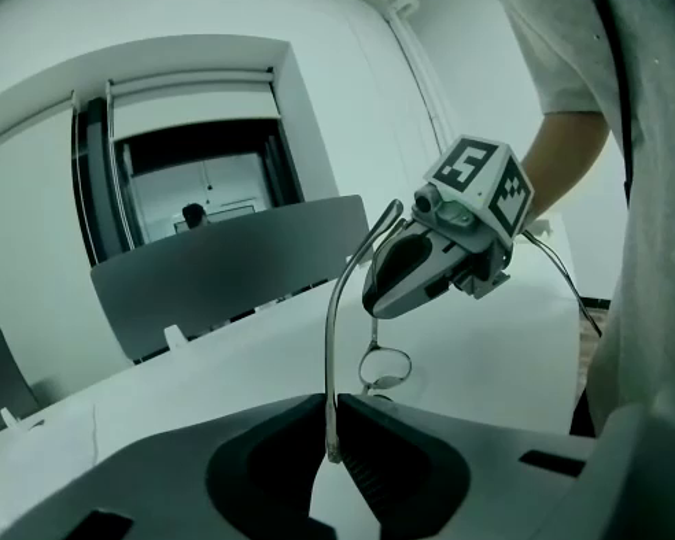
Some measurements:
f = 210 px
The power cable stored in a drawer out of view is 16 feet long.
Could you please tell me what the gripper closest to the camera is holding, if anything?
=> It is holding the end of a thin, curved arm that appears to belong to a pair of glasses.
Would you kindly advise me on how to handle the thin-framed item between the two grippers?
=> Please hold it gently and avoid twisting or pulling it, as its thin parts could bend or snap.
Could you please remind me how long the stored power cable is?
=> The stored power cable is 16 feet long.
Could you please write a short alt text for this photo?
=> Two grippers work above a white table in a pale room, with a dark divider panel and a window behind them.
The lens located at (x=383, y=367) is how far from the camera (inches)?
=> Roughly 8.8 inches.
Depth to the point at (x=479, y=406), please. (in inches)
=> Roughly 5.5 inches.
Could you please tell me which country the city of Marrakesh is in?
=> Morocco
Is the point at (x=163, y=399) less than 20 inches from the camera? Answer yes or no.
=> Yes.
